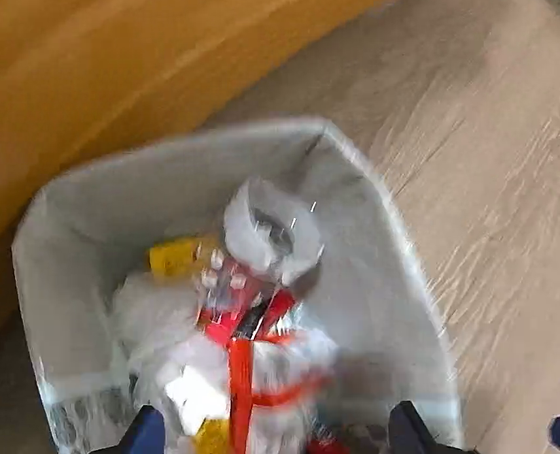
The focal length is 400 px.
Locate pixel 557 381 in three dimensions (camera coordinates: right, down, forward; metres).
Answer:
(0.389, 0.192, 0.436)

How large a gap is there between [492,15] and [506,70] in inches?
6.36

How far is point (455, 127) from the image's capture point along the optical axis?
502mm

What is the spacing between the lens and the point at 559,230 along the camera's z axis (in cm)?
51.3

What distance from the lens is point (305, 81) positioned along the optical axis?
0.457 meters

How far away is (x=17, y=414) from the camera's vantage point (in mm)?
293

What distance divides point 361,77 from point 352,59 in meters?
0.029

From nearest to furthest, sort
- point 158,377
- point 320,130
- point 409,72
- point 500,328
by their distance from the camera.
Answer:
point 320,130, point 158,377, point 500,328, point 409,72

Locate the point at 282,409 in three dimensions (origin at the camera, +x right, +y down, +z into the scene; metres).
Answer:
(0.002, 0.143, 0.298)

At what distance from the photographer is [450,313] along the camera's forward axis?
16.44 inches

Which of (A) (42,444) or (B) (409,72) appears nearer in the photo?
(A) (42,444)

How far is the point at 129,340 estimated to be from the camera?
10.90 inches

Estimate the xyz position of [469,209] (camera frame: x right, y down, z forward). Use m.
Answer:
(0.234, -0.030, 0.467)

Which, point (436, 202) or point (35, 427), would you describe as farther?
point (436, 202)

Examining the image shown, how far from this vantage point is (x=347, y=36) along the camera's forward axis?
0.500 m

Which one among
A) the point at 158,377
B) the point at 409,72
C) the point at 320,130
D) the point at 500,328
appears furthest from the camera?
the point at 409,72

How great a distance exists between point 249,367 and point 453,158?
0.367 m

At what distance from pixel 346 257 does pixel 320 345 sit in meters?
0.083

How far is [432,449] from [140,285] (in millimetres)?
260

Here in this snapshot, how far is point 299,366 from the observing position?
31.4 centimetres

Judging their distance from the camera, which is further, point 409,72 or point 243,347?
point 409,72

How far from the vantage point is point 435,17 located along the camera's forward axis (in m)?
0.574
